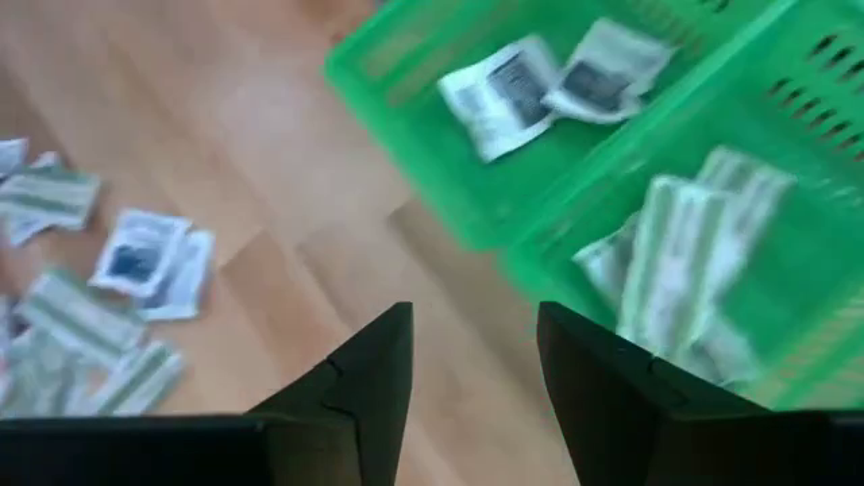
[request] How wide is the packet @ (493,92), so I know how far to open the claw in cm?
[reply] 5.2
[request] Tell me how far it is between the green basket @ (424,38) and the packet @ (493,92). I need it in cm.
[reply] 4.3
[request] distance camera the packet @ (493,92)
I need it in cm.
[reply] 22.3
